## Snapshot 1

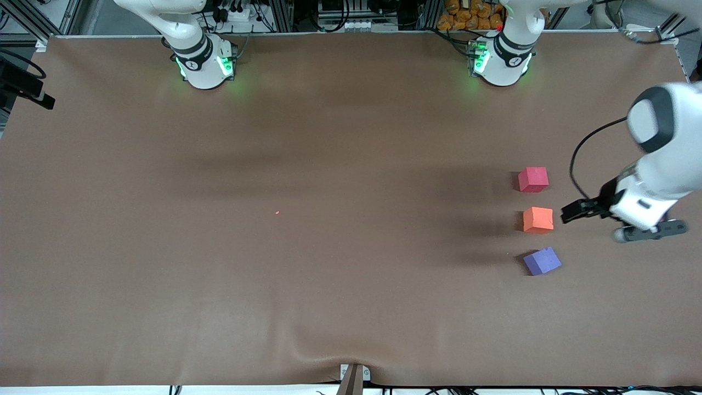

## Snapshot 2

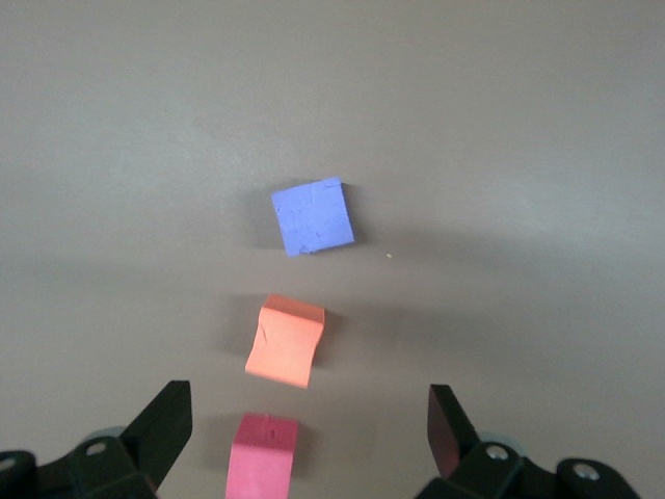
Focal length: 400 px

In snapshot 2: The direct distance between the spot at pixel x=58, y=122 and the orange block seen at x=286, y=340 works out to 12.1 inches.
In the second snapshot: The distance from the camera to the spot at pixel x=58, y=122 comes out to 15.3 inches.
